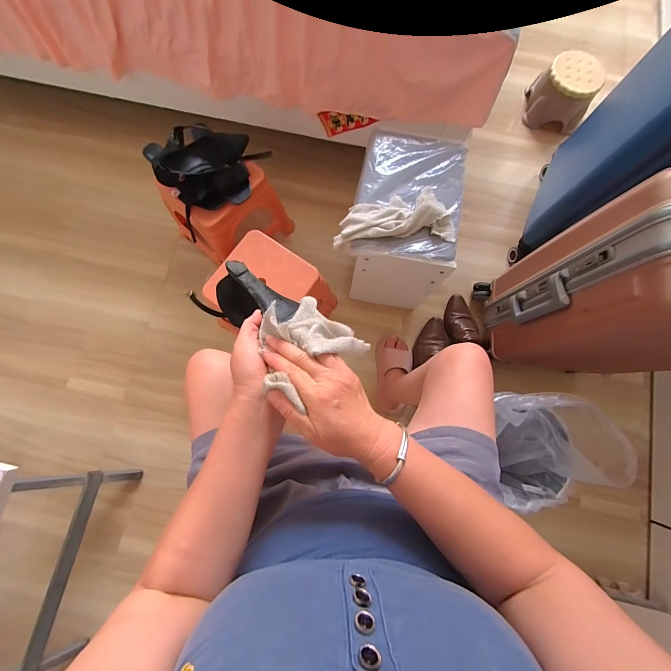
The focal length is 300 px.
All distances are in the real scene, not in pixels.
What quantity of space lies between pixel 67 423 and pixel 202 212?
3.149 ft

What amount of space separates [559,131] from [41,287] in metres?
2.068

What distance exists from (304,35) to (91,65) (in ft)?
2.190

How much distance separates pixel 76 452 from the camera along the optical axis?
3.606 feet

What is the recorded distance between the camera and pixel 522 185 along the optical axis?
1236 mm

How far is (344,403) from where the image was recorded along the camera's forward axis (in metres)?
0.280

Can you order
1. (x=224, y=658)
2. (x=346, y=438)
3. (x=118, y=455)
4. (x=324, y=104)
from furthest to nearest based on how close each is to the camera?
(x=118, y=455) → (x=324, y=104) → (x=346, y=438) → (x=224, y=658)

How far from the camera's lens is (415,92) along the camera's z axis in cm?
76.7

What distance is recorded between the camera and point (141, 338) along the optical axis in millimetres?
991

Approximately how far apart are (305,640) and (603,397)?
1338 mm

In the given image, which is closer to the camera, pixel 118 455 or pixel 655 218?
pixel 655 218

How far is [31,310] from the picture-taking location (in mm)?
1045

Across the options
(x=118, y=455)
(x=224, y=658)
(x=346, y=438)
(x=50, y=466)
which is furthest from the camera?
(x=50, y=466)

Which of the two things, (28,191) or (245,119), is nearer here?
(245,119)

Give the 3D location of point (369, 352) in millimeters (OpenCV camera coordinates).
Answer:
(112, 57, 988)

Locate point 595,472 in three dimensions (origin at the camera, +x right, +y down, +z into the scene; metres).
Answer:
(0.506, 0.265, 0.584)

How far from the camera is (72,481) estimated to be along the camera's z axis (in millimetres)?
756

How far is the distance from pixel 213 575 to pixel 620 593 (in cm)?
126.8

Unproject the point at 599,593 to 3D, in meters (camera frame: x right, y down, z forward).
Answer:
(0.190, 0.186, 0.216)

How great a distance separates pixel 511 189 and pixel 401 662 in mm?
1533

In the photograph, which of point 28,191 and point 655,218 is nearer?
point 655,218

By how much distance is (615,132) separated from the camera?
719 mm

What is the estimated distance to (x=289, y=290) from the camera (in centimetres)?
74.3
